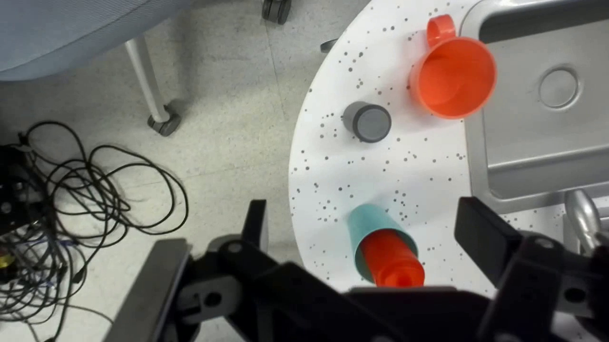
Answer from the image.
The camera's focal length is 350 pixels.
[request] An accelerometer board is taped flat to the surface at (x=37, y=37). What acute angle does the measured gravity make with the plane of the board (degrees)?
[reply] 86
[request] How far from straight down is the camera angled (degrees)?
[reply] 14
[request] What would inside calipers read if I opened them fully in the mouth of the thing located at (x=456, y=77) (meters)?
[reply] 0.051
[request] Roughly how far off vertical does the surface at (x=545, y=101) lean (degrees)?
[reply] 86
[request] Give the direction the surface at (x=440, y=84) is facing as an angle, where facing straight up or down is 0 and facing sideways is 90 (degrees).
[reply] 11
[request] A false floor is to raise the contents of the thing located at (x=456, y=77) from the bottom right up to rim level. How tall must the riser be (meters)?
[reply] 0.040
